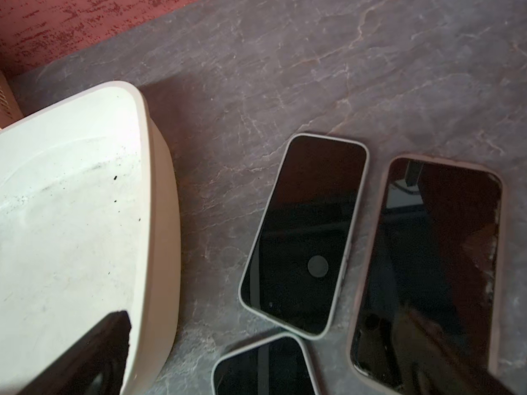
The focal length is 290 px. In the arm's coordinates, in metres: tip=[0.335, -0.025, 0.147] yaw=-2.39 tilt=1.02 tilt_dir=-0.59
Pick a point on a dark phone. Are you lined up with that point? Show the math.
Dark phone: pixel (433, 253)
Going straight down, the gripper lands at: (322, 338)
Gap right in the image ≈ 0.084 m
Gap up in the image ≈ 0.050 m
Image right, in the arm's axes = (cos(yaw), sin(yaw)) = (cos(-2.39), sin(-2.39)) = (-0.731, -0.683)
Image up, in the arm's axes = (-sin(yaw), cos(yaw)) = (0.683, -0.731)
Move = gap right × image right + gap up × image up = 0.084 × (-0.731, -0.683) + 0.050 × (0.683, -0.731) = (-0.027, -0.094) m
Target = tip + move = (0.335, -0.025) + (-0.027, -0.094) = (0.308, -0.119) m
Distance to move = √((-0.027)² + (-0.094)²) = 0.098 m
Lined up (within 0.02 m)? 0.098 ≥ 0.02, so no
